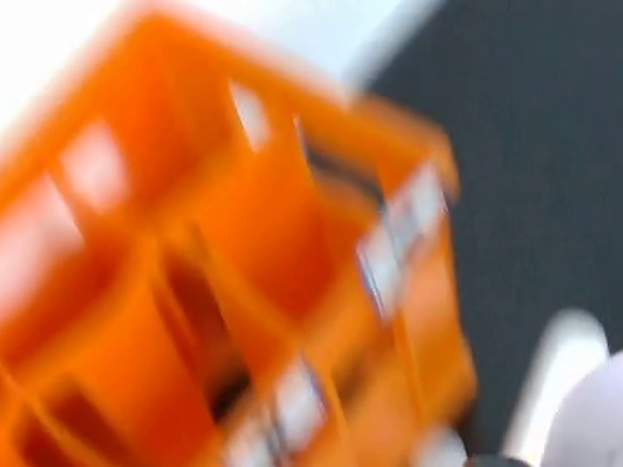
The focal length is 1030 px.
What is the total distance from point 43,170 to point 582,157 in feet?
0.874

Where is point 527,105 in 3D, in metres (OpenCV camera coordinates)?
(0.109, -0.065, 0.545)

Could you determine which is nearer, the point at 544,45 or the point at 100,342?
the point at 100,342

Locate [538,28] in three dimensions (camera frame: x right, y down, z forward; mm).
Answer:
(119, -109, 572)

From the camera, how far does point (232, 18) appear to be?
46.4 cm

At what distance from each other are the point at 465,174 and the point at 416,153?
0.167 meters

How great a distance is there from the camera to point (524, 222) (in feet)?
1.660

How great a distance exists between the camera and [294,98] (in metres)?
0.393

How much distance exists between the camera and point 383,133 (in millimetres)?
374

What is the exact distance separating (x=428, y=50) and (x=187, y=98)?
19.2 cm

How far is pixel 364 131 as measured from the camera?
38.0cm

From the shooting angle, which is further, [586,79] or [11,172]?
[586,79]

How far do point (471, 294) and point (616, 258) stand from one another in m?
0.065

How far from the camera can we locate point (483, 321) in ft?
1.575

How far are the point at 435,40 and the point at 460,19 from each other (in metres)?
0.019

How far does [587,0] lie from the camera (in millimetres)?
575

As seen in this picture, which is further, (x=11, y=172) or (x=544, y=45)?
(x=544, y=45)

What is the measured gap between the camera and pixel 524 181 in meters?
0.520

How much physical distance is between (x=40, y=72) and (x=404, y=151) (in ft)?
0.454

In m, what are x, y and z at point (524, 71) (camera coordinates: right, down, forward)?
(0.110, -0.084, 0.559)

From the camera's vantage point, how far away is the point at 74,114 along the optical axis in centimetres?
39.4
